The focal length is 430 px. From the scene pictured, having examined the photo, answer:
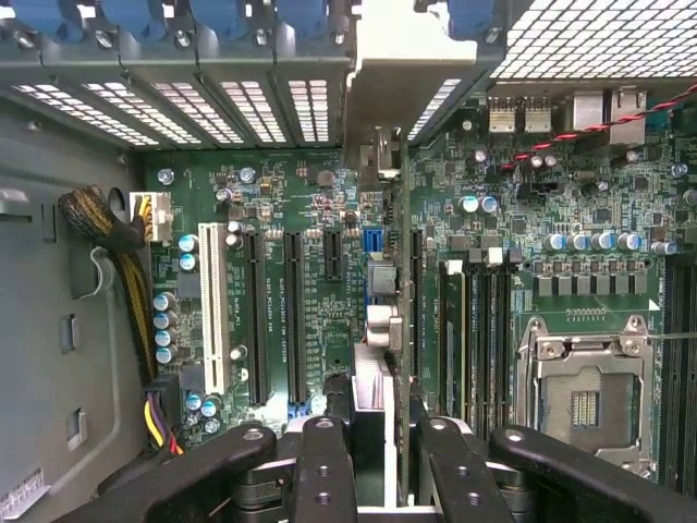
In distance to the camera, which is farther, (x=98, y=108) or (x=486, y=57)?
(x=98, y=108)

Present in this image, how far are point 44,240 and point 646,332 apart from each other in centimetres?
28.6

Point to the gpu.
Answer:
[383,327]

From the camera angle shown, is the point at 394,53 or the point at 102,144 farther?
the point at 102,144

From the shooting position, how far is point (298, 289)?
22.1 centimetres

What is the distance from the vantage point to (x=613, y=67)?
0.573 feet

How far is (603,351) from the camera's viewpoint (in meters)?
0.227

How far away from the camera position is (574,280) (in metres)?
0.224

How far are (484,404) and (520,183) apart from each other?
119 mm

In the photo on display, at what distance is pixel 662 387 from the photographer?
9.22 inches

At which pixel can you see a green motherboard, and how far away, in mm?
(271,185), 221 mm

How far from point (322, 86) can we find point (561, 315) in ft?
0.580

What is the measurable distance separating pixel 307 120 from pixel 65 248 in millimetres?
106

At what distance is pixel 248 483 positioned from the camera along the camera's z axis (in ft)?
0.311

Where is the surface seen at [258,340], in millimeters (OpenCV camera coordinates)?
(-46, 38, 221)

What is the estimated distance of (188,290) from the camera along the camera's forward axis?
218 millimetres

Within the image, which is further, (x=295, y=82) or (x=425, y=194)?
(x=425, y=194)

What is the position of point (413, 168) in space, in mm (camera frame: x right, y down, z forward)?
(34, -51, 223)

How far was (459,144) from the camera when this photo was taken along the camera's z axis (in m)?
0.222
